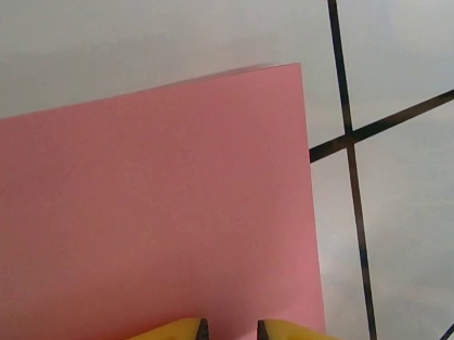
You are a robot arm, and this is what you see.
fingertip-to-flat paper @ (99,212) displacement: Left 0.025 metres, up 0.033 metres, back 0.002 metres
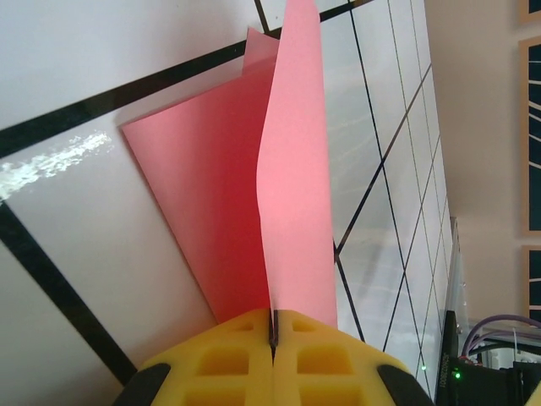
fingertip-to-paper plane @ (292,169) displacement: Right 0.006 metres, up 0.035 metres, forward 0.031 metres
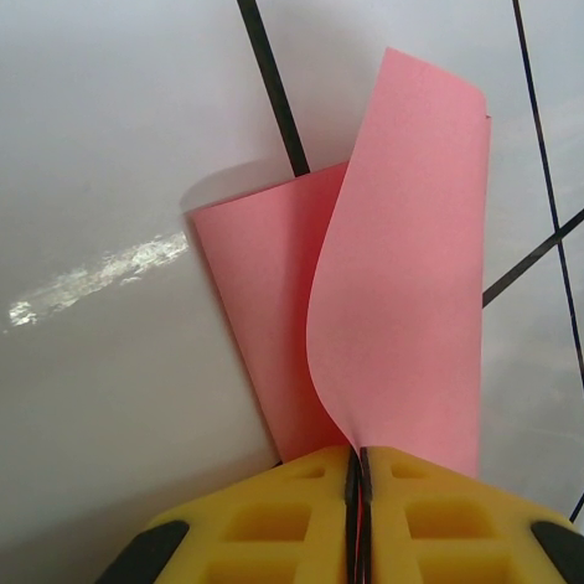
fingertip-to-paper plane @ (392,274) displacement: Right 0.007 metres, up 0.029 metres, forward 0.025 metres
